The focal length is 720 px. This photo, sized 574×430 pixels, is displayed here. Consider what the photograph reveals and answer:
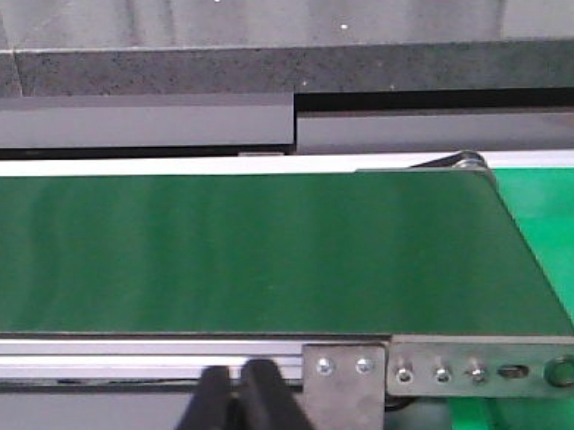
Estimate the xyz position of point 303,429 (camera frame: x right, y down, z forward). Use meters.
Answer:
(0.002, 0.027, 0.091)

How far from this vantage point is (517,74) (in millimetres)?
572

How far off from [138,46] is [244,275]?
30.0 centimetres

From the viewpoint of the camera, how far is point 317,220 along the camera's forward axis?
373 millimetres

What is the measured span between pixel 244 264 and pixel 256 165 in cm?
27.0

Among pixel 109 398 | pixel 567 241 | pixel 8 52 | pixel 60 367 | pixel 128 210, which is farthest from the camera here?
pixel 8 52

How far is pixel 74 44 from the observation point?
22.45 inches

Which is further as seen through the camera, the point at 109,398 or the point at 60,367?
the point at 109,398

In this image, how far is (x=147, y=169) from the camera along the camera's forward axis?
59.4 centimetres

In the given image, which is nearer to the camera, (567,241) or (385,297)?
(385,297)

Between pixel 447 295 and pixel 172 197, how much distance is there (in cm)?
16.1

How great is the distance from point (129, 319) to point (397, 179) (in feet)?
0.598

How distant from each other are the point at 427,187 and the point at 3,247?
0.746 feet

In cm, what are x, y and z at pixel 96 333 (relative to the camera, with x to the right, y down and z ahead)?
(-7.9, 4.9, 29.3)

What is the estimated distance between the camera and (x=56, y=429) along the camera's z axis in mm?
341

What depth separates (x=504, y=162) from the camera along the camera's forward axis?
0.595 metres

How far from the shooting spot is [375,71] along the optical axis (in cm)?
56.9

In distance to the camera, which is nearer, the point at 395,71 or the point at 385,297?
the point at 385,297

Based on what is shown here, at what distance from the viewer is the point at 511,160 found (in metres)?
0.598

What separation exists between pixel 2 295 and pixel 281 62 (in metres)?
0.318

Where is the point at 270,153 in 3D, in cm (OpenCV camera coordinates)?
(-1.4, -5.3, 62.5)

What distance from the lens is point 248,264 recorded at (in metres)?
0.338

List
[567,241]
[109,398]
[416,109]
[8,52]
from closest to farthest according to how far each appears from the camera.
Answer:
[109,398]
[567,241]
[8,52]
[416,109]
